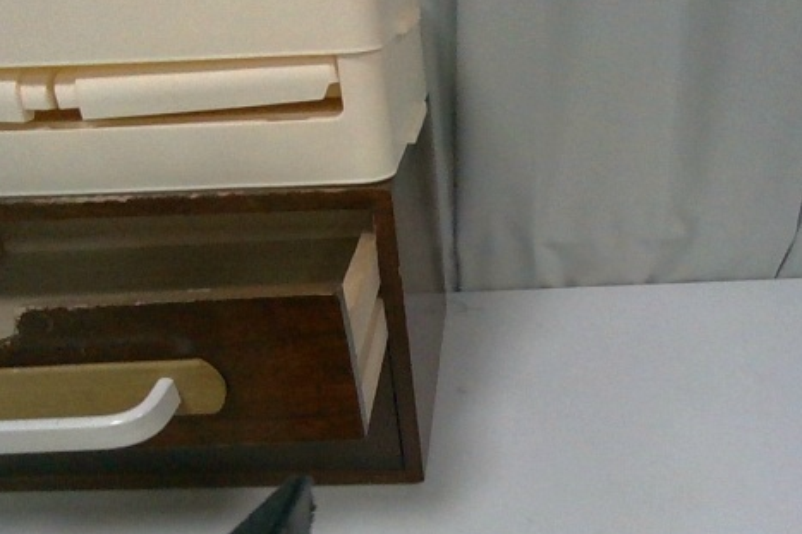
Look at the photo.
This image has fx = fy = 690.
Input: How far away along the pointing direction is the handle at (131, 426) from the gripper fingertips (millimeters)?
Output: roughly 149 mm
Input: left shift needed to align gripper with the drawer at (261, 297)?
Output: yep
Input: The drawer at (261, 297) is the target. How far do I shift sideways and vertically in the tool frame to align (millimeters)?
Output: 103 mm to the left; 67 mm down
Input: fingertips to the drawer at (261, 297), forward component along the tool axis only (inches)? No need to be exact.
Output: roughly 7 in
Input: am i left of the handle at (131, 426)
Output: nope
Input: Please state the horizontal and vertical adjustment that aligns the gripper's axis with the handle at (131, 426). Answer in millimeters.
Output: 155 mm to the left; 109 mm down
